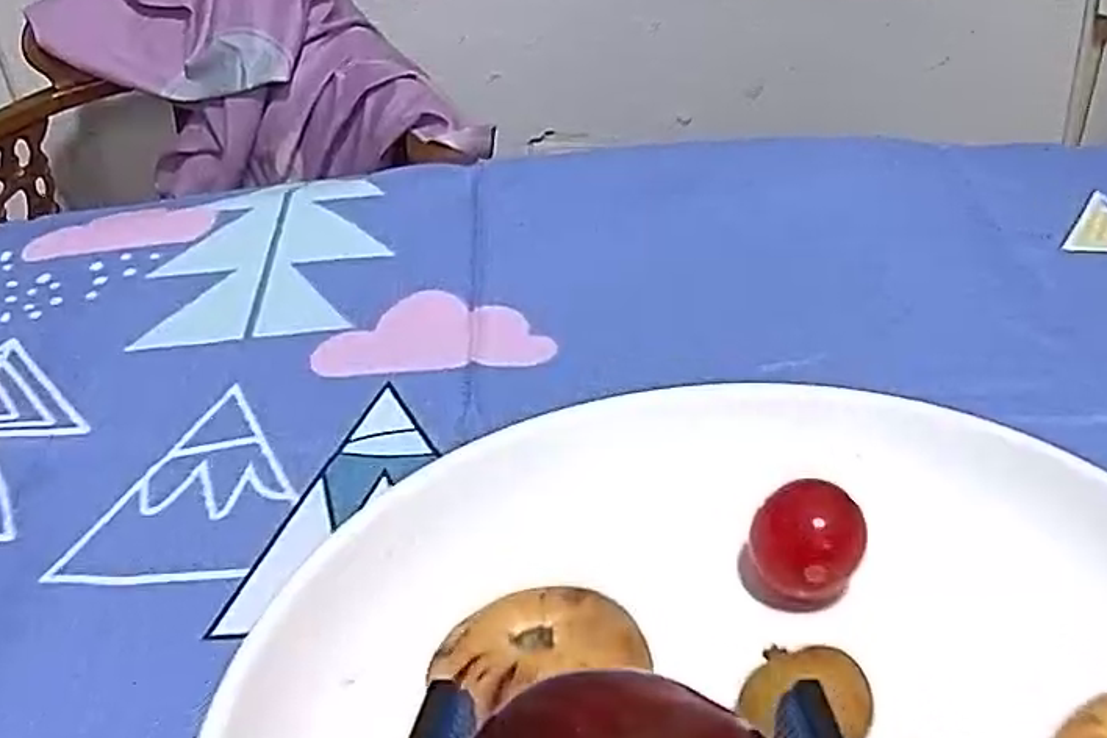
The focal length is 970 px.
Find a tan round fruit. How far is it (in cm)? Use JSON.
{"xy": [544, 630], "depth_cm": 19.1}
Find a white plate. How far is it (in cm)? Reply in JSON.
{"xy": [1013, 588], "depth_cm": 24.4}
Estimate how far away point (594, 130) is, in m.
1.255
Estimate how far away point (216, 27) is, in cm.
81.5
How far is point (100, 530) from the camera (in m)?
0.261
